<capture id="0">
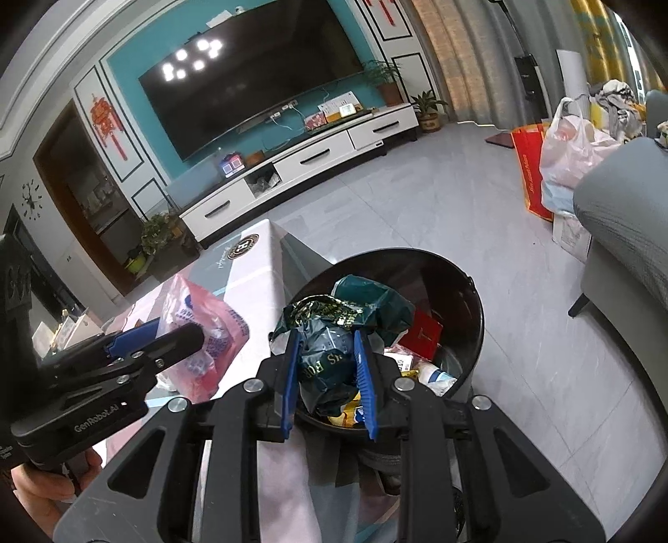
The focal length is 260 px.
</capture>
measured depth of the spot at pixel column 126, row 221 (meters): 2.87
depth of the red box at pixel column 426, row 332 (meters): 0.32
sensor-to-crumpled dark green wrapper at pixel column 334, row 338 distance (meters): 0.11
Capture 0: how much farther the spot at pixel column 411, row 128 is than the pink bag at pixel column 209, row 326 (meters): 1.64
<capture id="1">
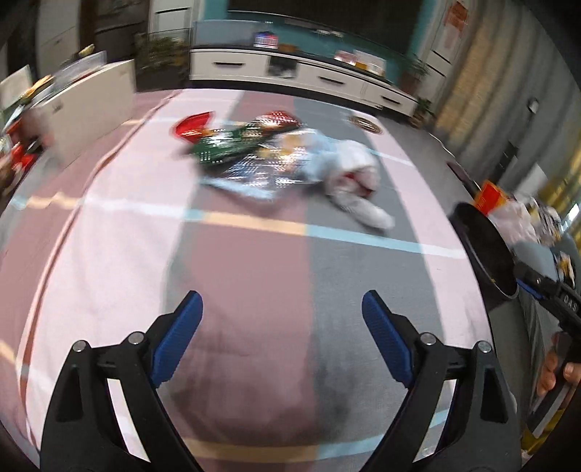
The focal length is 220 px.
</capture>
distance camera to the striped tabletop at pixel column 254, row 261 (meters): 0.19
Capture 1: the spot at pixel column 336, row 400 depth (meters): 0.13
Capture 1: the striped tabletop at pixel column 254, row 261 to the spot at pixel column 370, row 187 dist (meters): 0.15
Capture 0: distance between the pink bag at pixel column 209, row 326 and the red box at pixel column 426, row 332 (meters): 0.27
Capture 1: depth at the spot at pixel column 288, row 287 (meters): 0.18
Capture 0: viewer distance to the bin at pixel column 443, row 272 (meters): 0.27
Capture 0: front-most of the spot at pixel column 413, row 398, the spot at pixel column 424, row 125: spot at pixel column 413, row 398
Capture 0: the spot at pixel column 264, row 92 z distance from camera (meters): 1.61
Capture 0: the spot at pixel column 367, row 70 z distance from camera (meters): 1.66
